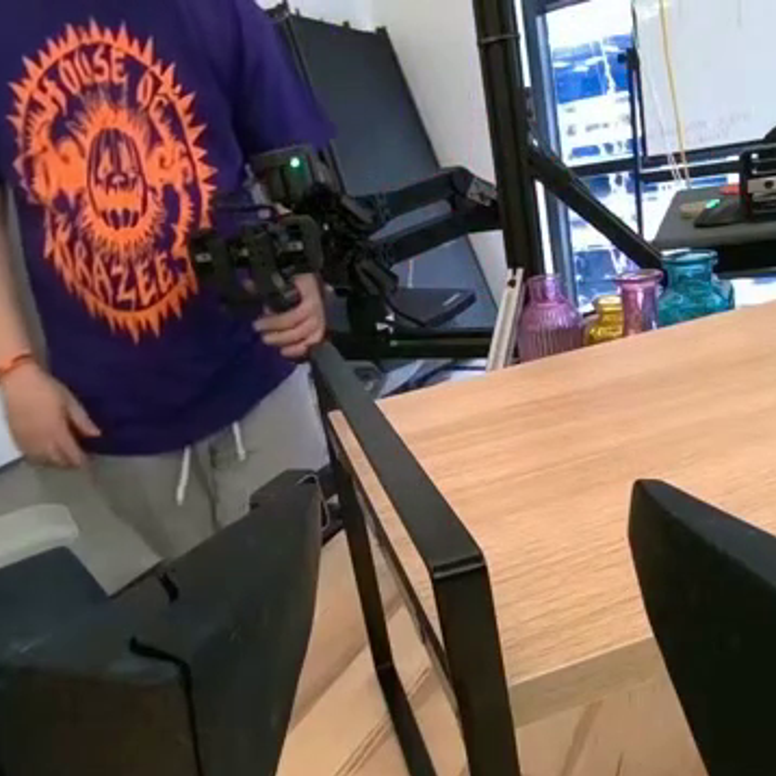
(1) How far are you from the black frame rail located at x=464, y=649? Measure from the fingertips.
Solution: ~4.1 centimetres
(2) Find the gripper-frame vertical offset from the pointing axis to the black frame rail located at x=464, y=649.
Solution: down: 3.8 centimetres
